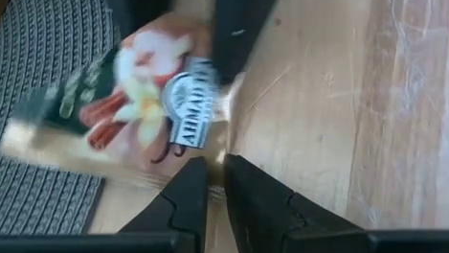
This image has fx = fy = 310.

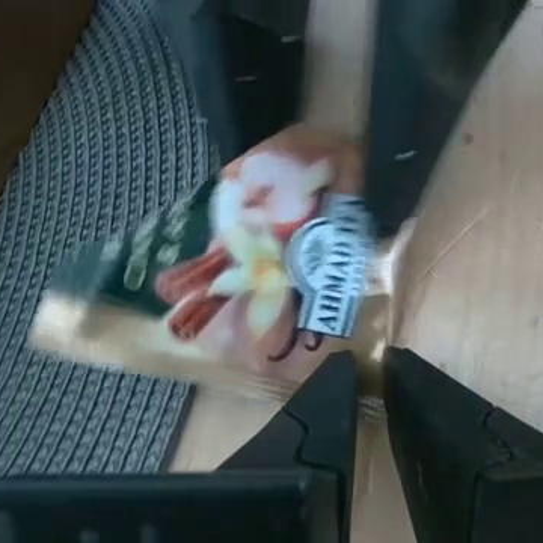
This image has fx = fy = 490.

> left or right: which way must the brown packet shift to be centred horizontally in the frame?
right
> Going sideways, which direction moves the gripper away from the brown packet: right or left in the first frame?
right
